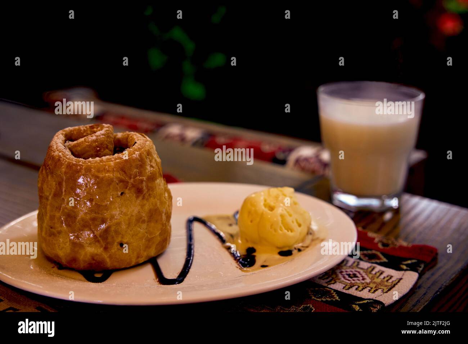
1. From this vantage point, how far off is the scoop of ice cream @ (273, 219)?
455 millimeters
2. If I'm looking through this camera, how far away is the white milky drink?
548 millimeters
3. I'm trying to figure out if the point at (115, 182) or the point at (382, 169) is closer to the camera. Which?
The point at (115, 182)
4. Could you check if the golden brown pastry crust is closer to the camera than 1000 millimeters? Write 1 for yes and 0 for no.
1
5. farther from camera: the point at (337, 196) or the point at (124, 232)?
The point at (337, 196)
